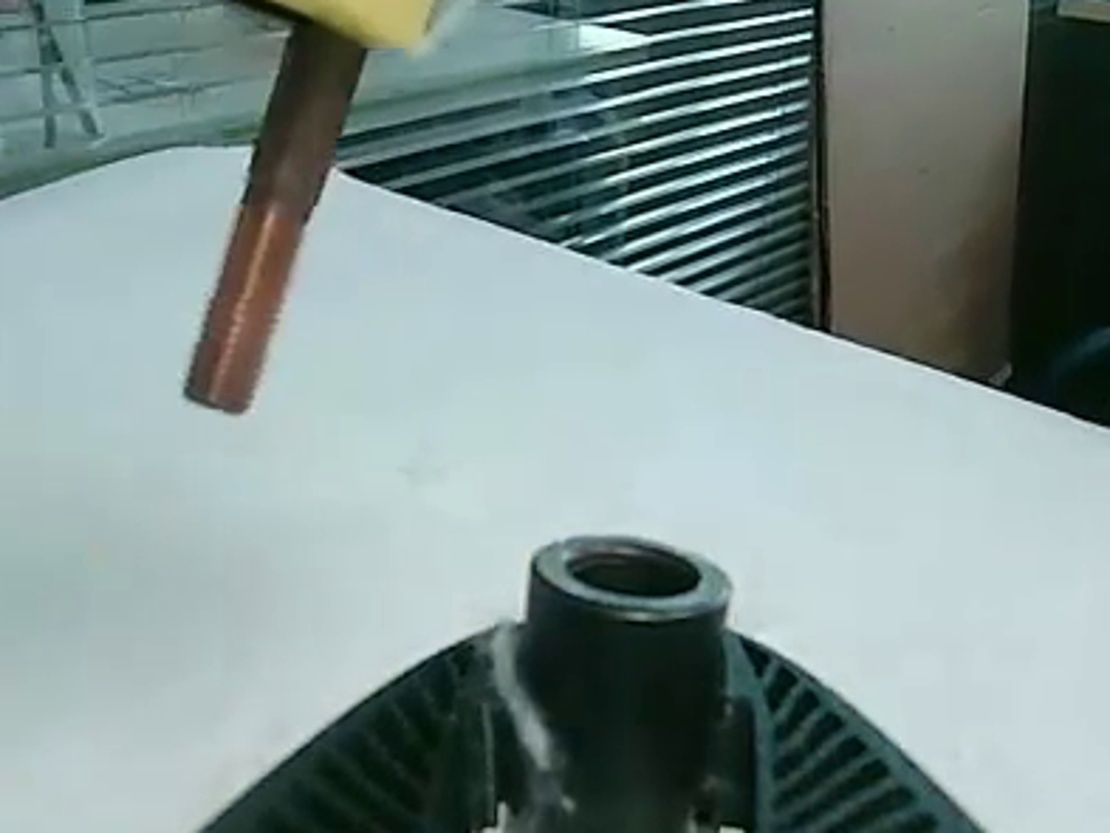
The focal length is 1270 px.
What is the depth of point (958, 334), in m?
1.733
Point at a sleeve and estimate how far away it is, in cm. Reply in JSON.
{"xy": [617, 712], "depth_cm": 12.1}
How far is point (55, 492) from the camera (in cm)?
42.1
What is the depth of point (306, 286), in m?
0.590
